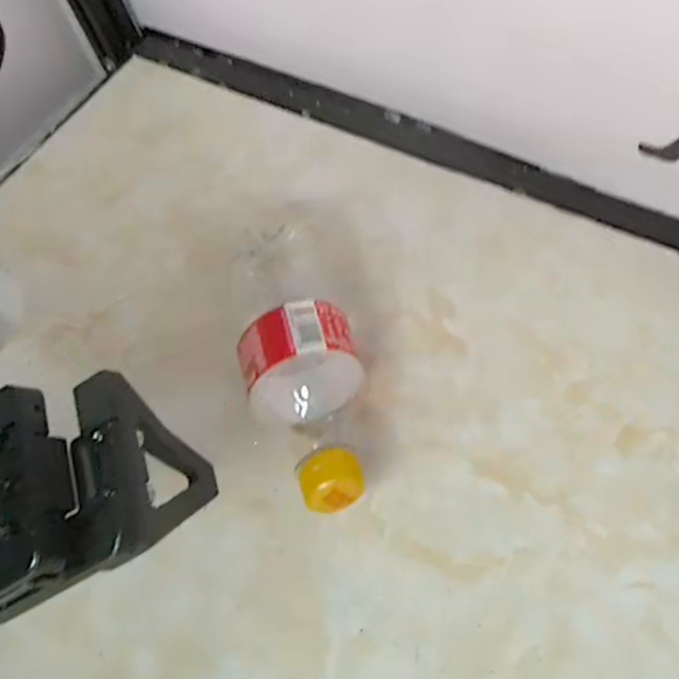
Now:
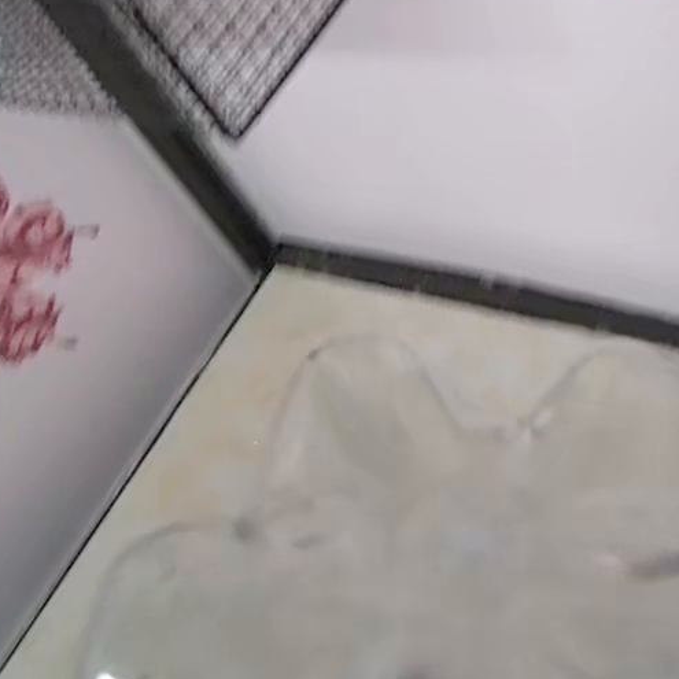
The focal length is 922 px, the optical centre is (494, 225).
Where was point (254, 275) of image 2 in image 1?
[105, 63]
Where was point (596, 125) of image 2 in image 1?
out of view
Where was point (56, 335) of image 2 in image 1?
out of view
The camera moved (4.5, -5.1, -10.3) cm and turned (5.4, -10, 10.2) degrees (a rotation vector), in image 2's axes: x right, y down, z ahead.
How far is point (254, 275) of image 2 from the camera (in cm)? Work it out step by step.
Match in image 1: (105, 63)
Lens distortion: small, but non-square pixels can throw off triangulation
Estimated depth ~ 91.0 cm
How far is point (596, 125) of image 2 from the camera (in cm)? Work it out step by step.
Match in image 1: out of view, so can't triangulate
Estimated depth ~ 60.5 cm
